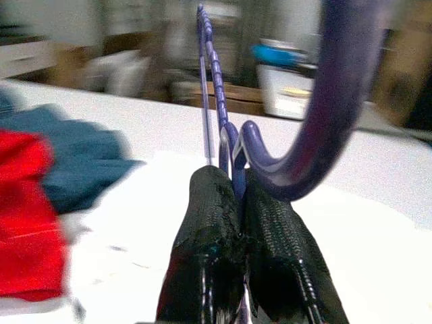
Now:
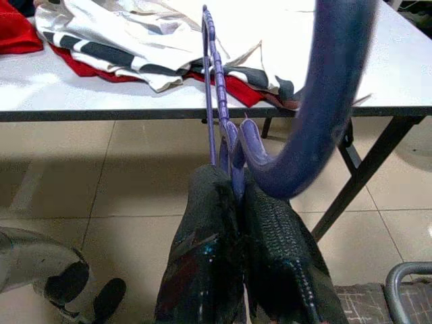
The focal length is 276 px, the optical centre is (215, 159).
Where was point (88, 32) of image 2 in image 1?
out of view
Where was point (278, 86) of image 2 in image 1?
out of view
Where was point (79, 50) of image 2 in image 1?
out of view
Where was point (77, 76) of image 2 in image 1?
out of view
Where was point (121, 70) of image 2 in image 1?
out of view
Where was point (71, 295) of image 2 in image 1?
out of view
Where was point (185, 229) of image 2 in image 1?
on the gripper
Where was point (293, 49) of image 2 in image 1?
out of view
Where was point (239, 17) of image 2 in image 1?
out of view
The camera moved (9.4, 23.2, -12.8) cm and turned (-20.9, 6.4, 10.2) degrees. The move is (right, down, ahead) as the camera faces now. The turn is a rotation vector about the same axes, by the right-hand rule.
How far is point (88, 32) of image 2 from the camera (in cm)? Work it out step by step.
Match in image 1: out of view, so can't triangulate
Depth ≈ 34.4 cm
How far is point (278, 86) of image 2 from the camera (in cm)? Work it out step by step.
Match in image 1: out of view, so can't triangulate
Depth ≈ 31.8 cm
